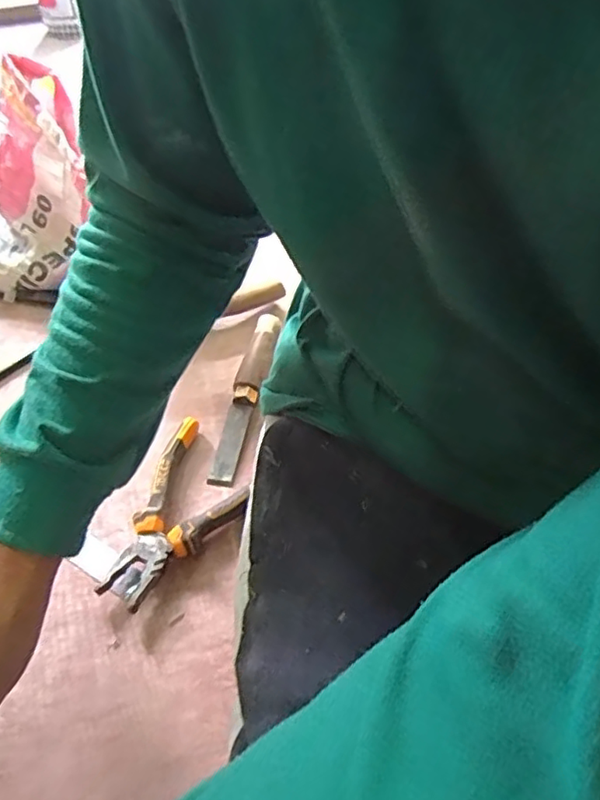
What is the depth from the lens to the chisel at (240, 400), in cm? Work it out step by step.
Edge pixels: (271, 313), (217, 485)
Actual size parallel to the image plane ~ 18.2 cm
Size in the image = sqrt((271 - 217)**2 + (485 - 313)**2) = 180 px
Focal length ~ 620 px
Distance = focal length * actual size / size in the image = 620 * 18.2 / 180 = 62.7 cm
